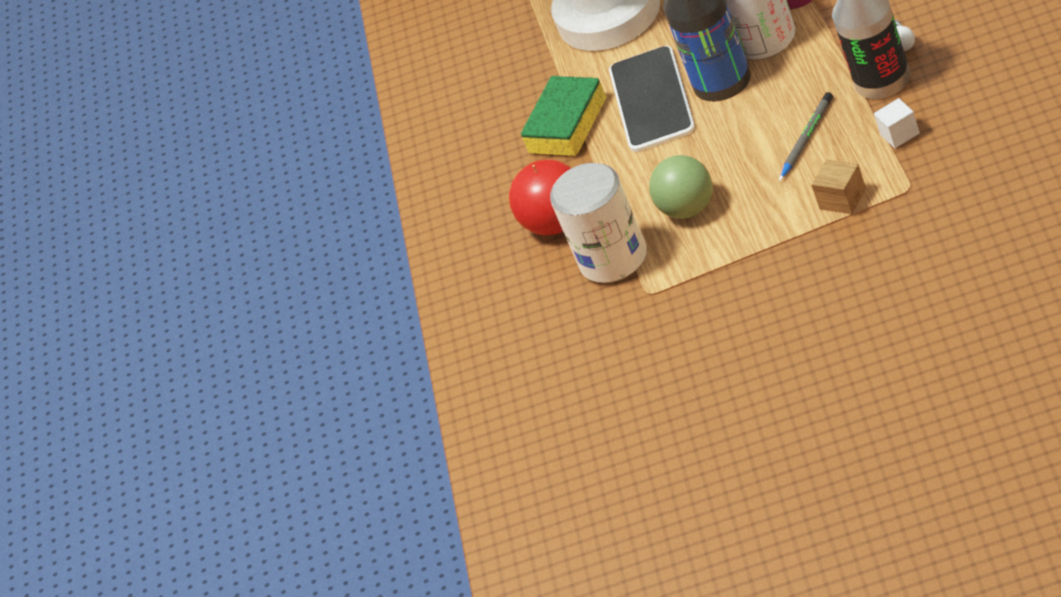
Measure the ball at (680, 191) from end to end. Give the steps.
Physical size ~ 6.5 cm
Endpoints: (680, 155), (680, 218)
Size in pixels = 218 - 155 = 63 px
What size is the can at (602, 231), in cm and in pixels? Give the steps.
Physical size ~ 12.6 cm
Endpoints: (575, 166), (622, 278)
Size in pixels = sqrt((622 - 575)**2 + (278 - 166)**2) = 121 px
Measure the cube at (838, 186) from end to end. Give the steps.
Physical size ~ 5.7 cm
Endpoints: (812, 183), (865, 190)
Size in pixels = sqrt((865 - 812)**2 + (190 - 183)**2) = 53 px
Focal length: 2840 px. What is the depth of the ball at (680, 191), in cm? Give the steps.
Distance from the camera = focal length * physical size / size in pixels = 2840 * 6.5 / 63 = 293.0 cm
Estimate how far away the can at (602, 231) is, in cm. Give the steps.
Distance from the camera = focal length * physical size / size in pixels = 2840 * 12.6 / 121 = 295.7 cm
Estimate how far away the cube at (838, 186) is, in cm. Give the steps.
Distance from the camera = focal length * physical size / size in pixels = 2840 * 5.7 / 53 = 305.4 cm
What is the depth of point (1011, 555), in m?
2.56
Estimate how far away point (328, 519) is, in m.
4.08
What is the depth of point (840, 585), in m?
2.59
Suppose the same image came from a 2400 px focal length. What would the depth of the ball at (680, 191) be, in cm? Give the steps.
Distance from the camera = focal length * physical size / size in pixels = 2400 * 6.5 / 63 = 247.6 cm
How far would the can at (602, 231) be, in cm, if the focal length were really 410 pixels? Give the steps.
Distance from the camera = focal length * physical size / size in pixels = 410 * 12.6 / 121 = 42.7 cm
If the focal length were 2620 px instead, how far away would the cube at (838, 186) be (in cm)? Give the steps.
Distance from the camera = focal length * physical size / size in pixels = 2620 * 5.7 / 53 = 281.8 cm
